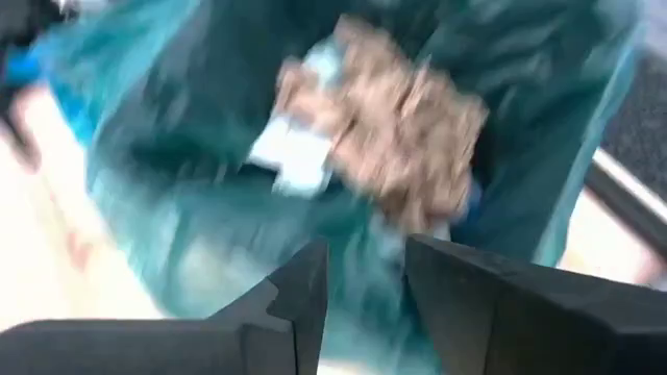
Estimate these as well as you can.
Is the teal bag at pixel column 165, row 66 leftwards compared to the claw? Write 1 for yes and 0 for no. 1
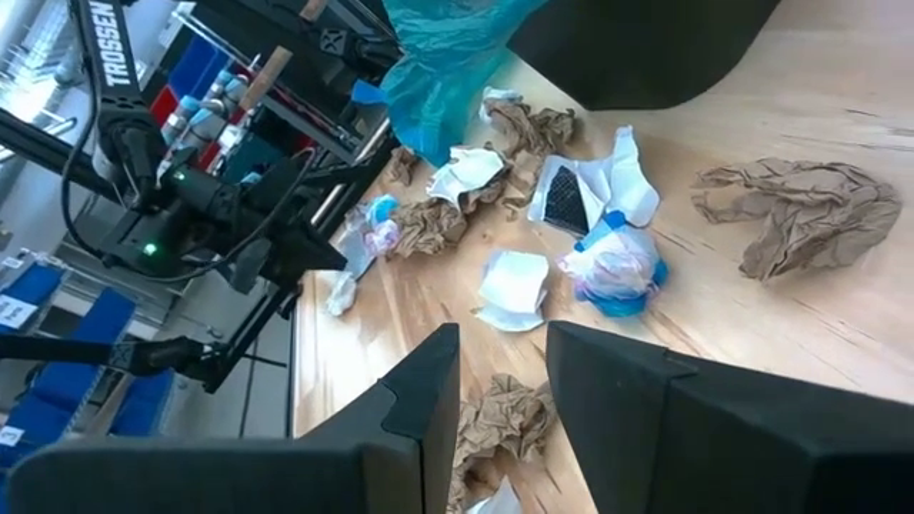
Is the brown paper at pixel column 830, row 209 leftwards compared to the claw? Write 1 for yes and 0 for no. 0
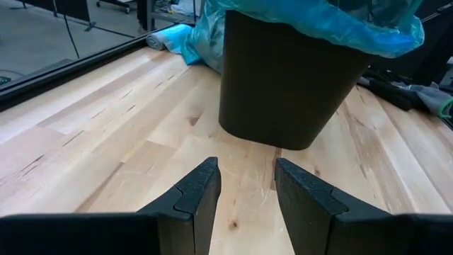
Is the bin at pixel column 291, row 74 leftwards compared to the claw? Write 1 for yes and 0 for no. 0
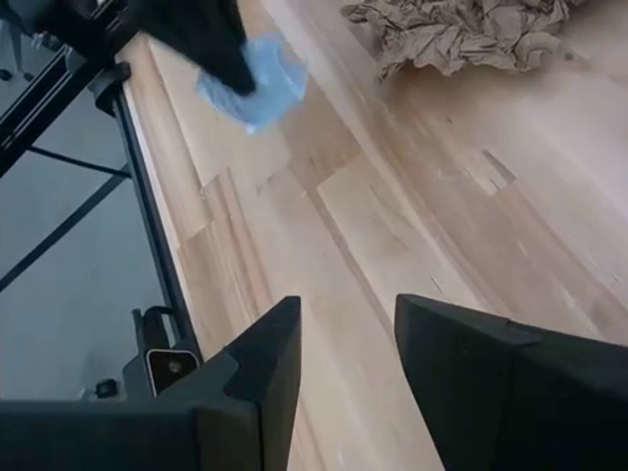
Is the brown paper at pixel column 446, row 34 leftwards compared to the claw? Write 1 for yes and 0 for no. 0
